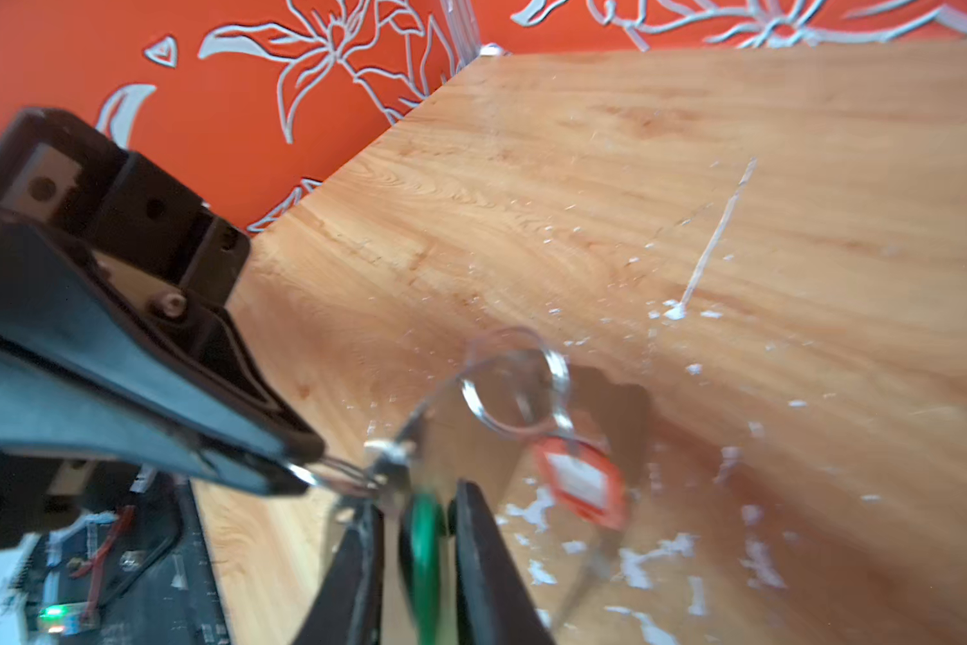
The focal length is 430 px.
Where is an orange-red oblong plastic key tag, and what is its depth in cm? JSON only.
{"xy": [584, 483], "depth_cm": 25.4}
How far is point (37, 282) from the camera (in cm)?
8.8
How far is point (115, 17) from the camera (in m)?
0.56
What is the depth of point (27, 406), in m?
0.08
